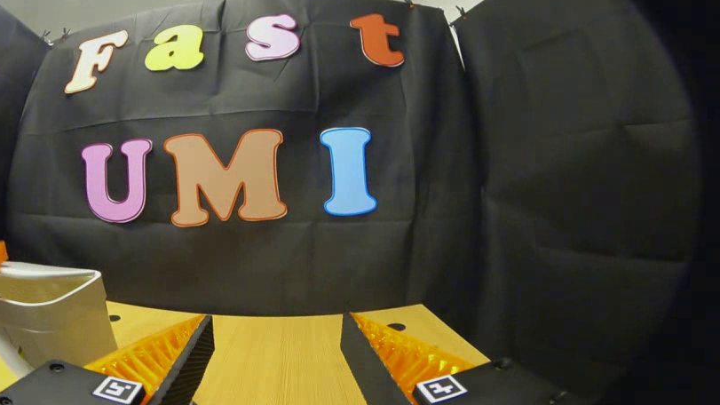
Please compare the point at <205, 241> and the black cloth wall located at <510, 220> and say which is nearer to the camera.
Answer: the point at <205, 241>
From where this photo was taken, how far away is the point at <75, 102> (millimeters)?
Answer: around 627 mm
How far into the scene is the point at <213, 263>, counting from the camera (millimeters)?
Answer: around 747 mm
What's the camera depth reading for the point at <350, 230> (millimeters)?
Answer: around 846 mm
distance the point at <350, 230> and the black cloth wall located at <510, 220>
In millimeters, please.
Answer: around 543 mm
